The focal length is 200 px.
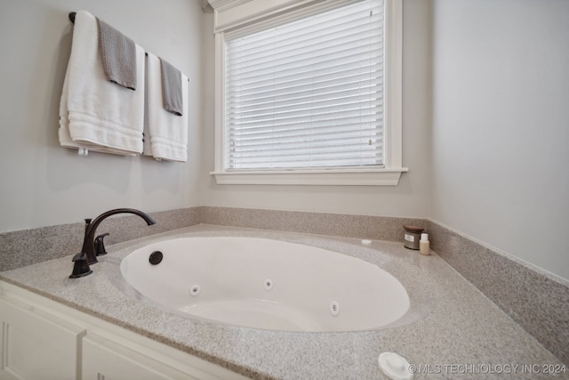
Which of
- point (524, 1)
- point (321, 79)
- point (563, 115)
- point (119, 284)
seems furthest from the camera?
point (321, 79)

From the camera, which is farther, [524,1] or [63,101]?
[63,101]

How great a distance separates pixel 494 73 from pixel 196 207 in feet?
5.66

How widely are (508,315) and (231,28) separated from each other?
2.09 metres

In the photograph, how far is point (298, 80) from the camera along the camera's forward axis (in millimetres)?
1366

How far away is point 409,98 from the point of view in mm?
1116

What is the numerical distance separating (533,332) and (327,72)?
1.40 m

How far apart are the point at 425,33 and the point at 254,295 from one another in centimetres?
179

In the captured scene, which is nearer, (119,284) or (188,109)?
(119,284)

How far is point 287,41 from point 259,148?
0.77 metres

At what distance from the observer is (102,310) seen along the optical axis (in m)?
0.50

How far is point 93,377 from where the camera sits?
50 centimetres

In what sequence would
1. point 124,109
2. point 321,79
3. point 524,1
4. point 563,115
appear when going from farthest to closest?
point 321,79 → point 124,109 → point 524,1 → point 563,115

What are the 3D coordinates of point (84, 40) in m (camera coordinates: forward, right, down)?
(0.85, -0.86, -0.65)

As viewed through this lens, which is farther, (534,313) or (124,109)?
(124,109)

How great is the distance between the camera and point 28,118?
77 centimetres

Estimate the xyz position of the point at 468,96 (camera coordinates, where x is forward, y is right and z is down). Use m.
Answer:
(0.70, 0.66, -0.33)

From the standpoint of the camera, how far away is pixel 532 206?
0.44m

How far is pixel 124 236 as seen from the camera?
110 centimetres

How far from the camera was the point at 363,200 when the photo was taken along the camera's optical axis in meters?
1.22

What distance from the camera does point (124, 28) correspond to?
3.55ft

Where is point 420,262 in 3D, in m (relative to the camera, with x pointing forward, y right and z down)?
(0.84, 0.58, 0.31)

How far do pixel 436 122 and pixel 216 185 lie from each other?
1485mm
